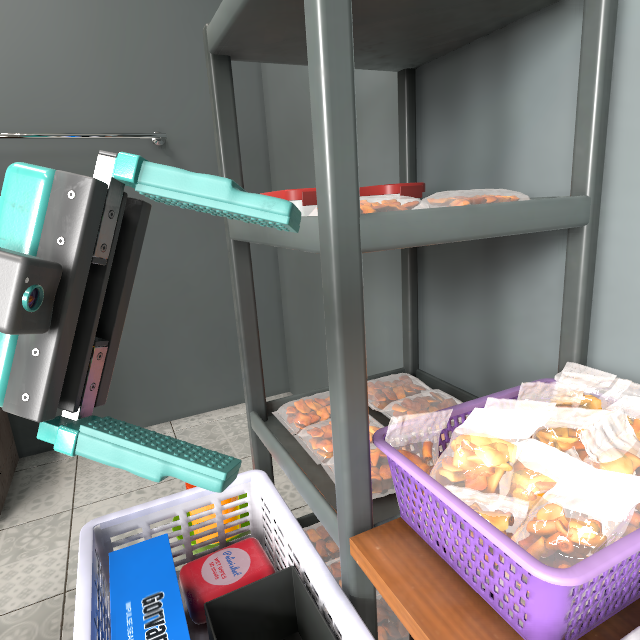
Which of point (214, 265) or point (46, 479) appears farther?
point (214, 265)

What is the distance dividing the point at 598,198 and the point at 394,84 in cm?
57.1

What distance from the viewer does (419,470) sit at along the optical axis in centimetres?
48.8

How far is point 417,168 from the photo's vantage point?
0.99 meters

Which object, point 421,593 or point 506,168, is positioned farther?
point 506,168

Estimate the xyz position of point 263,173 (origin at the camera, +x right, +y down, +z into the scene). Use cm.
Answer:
(-22.4, -58.2, 179.5)

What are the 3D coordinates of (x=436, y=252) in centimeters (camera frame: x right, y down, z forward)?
(25.3, -14.6, 98.0)

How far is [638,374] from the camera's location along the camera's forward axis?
0.64 metres

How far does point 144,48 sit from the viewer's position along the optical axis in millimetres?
1537

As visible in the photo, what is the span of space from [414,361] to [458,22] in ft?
2.23

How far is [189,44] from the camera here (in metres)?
1.59

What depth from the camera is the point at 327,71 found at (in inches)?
16.87

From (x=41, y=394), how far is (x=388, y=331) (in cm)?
105.4

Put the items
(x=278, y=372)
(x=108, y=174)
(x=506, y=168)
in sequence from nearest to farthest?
(x=108, y=174)
(x=506, y=168)
(x=278, y=372)

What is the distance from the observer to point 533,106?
71.3cm

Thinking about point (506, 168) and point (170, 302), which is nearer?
point (506, 168)

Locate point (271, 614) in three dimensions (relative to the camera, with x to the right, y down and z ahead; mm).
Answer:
(-73, 440, 676)

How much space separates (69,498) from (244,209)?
150.0 cm

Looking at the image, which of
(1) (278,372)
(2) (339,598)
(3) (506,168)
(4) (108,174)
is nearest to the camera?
(4) (108,174)

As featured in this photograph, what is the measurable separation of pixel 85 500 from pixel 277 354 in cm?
90.0

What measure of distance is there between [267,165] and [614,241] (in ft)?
4.63

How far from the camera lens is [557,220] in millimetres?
604

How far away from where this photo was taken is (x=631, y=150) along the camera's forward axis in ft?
1.95
